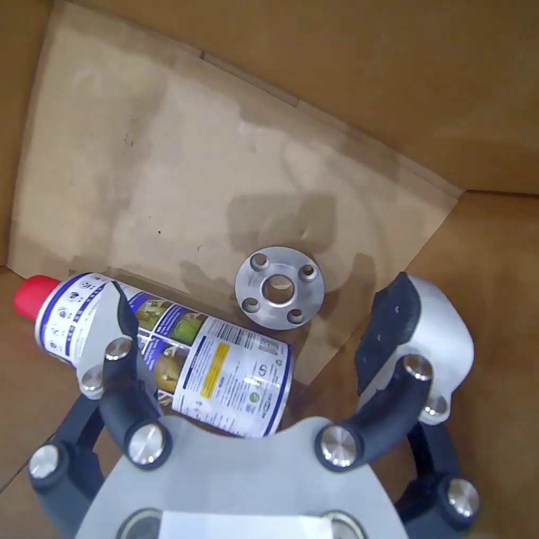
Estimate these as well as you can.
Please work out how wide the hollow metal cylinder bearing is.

5.5 centimeters

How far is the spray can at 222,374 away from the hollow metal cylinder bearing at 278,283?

6.3 centimeters

